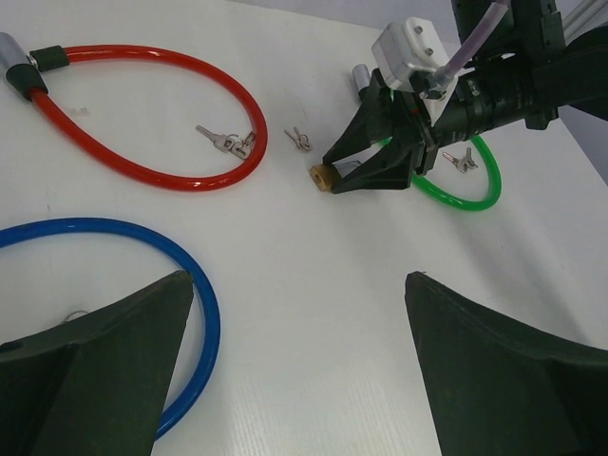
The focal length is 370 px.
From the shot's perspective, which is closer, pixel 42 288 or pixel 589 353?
pixel 589 353

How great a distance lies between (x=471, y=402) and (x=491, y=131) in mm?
604

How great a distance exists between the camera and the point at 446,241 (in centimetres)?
43.6

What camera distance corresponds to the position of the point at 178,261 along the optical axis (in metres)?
0.297

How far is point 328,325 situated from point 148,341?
23.5 centimetres

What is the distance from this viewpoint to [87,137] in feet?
1.018

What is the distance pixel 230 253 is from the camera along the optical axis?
0.324 m

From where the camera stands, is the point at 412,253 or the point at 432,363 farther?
the point at 412,253

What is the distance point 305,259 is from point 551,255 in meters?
0.373

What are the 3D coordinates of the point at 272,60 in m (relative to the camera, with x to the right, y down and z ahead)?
(-0.043, -0.219, 0.467)

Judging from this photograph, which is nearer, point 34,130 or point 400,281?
point 34,130

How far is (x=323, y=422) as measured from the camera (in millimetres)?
289

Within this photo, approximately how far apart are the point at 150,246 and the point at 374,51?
0.230 m

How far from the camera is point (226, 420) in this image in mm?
264

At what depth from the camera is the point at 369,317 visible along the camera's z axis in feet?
1.141

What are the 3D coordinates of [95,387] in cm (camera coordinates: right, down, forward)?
(-4.7, 3.4, 8.1)

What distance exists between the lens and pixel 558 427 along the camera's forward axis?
2.46 inches
